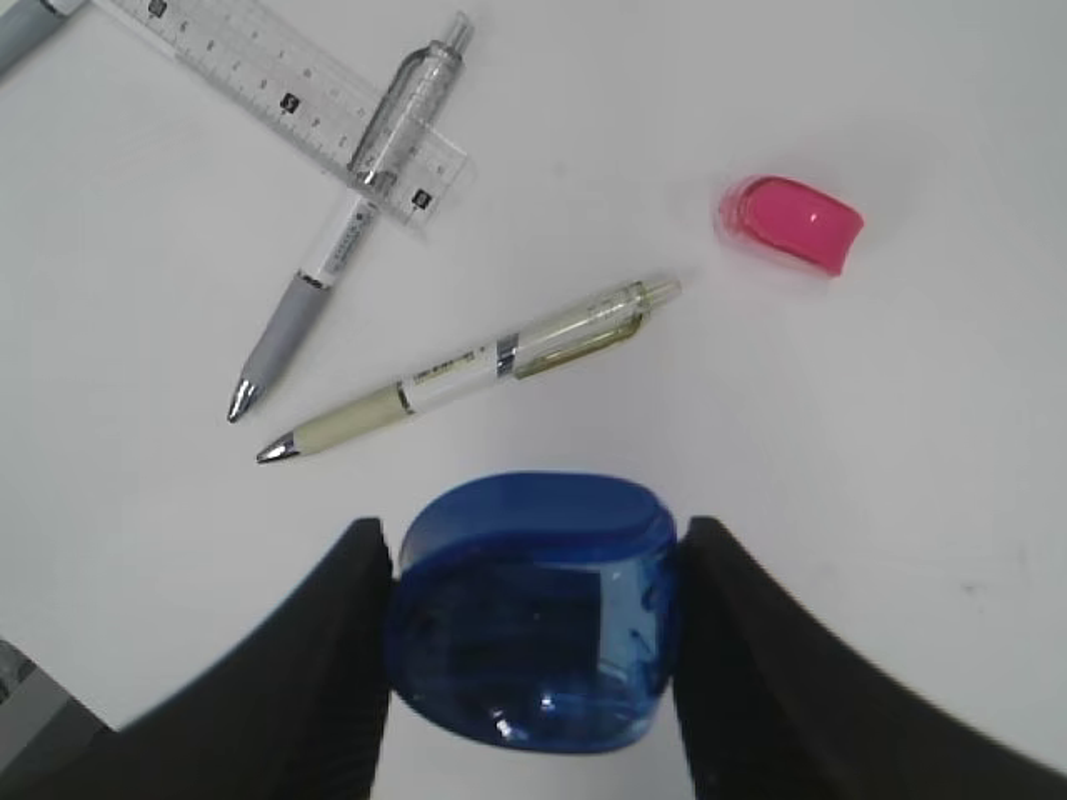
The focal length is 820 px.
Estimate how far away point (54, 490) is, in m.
0.290
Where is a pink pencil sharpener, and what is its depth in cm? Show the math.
Position in the image: (769, 212)
Endpoints: (724, 197), (853, 242)
Apparent size = sqrt((853 - 724)^2 + (242 - 197)^2) = 137 px
Physical size: about 4.0 cm
Distance from the camera = focal length * physical size / apparent size = 820 * 4.0 / 137 = 23.9 cm
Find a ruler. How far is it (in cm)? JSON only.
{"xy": [235, 42], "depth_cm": 26.7}
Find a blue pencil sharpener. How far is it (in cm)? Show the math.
Position in the image: (530, 629)
Endpoints: (524, 748), (542, 474)
Apparent size = sqrt((542 - 524)^2 + (748 - 474)^2) = 275 px
Physical size: about 3.8 cm
Distance from the camera = focal length * physical size / apparent size = 820 * 3.8 / 275 = 11.3 cm
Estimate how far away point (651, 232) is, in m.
0.265
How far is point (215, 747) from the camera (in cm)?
6.6
